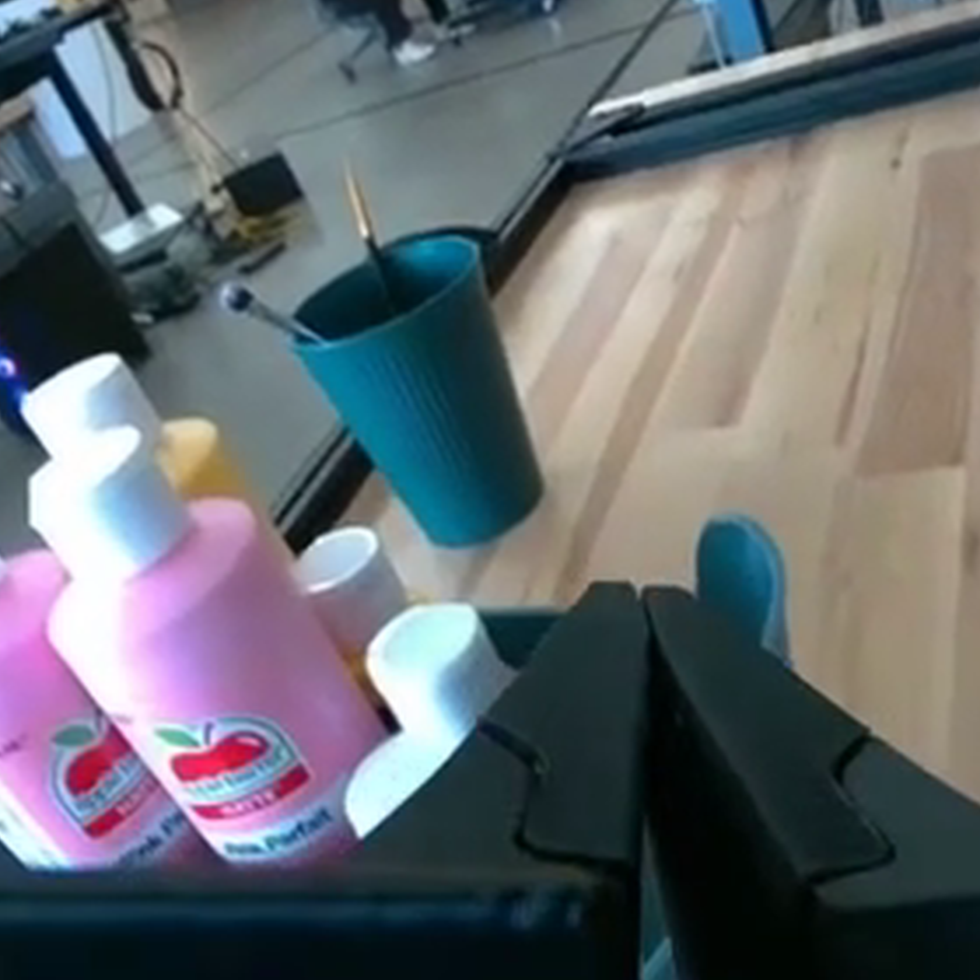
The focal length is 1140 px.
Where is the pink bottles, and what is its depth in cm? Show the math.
Pixel: (201, 680)
Opposite edges: (112, 717), (295, 576)
Size in the image = sqrt((295 - 112)^2 + (717 - 576)^2) = 231 px
Physical size: about 4.7 cm
Distance = focal length * physical size / size in the image = 1140 * 4.7 / 231 = 23.2 cm
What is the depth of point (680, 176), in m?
0.742
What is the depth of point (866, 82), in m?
0.708
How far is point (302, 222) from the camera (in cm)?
439.2
